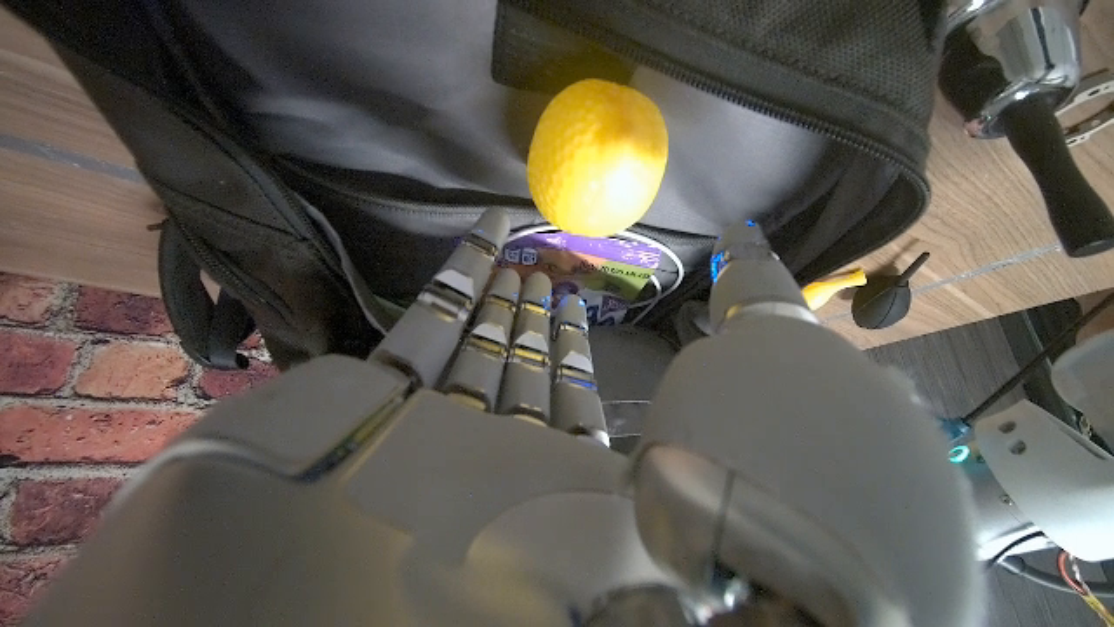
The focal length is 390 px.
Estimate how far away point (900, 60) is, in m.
0.109
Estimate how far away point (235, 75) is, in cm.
14.8
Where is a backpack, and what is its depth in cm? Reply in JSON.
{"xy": [322, 124], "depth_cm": 17.6}
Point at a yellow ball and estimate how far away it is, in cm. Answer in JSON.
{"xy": [601, 138], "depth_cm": 14.2}
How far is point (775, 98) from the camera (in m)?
0.117
